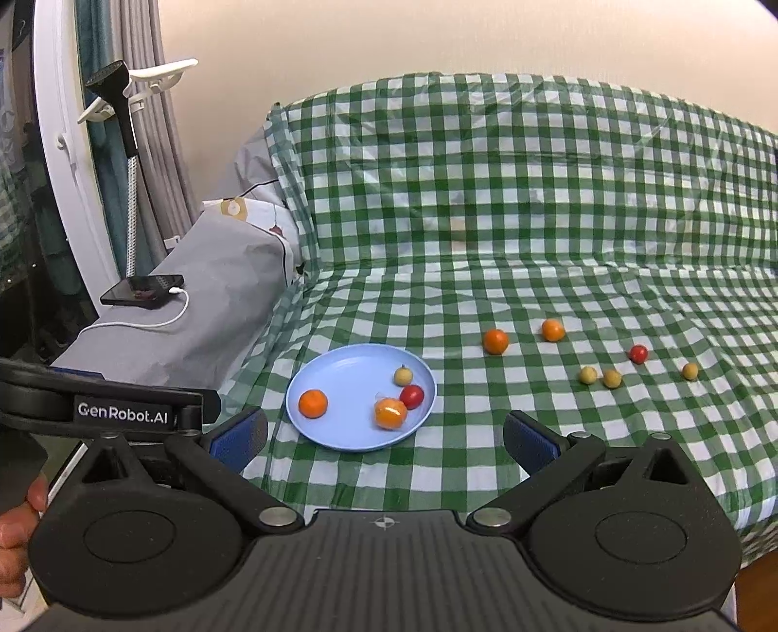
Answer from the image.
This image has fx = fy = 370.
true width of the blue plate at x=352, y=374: 193 millimeters
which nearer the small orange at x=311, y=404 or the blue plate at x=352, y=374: the small orange
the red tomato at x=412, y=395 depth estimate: 449 millimeters
